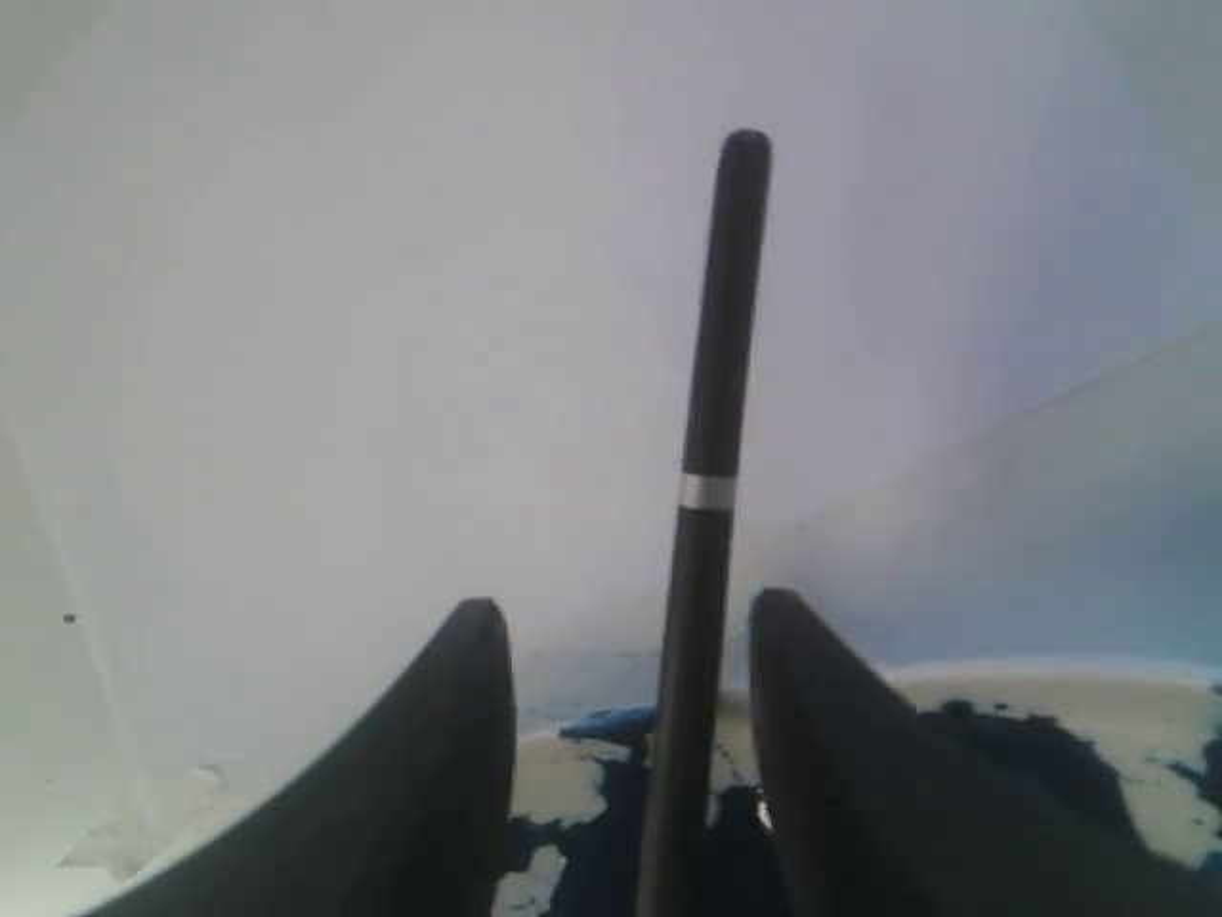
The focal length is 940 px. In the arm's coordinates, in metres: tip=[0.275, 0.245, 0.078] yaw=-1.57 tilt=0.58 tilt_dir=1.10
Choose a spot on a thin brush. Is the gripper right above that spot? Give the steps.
Thin brush: pixel (707, 381)
Where the gripper would land: (800, 559)
Offset right in the image ≈ -0.009 m
Offset up in the image ≈ 0.035 m
Image right, in the arm's axes = (cos(yaw), sin(yaw)) = (cos(-1.57), sin(-1.57)) = (0.001, -1.000)
Image up, in the arm's axes = (-sin(yaw), cos(yaw)) = (1.000, 0.001)
Move = offset right × image right + offset up × image up = -0.009 × (0.001, -1.000) + 0.035 × (1.000, 0.001) = (0.035, 0.009) m
New position = tip + move = (0.275, 0.245) + (0.035, 0.009) = (0.310, 0.254) m
Distance to move = √(0.035² + 0.009²) = 0.036 m
Lined up (within 0.02 m)? 0.036 ≥ 0.02, so no
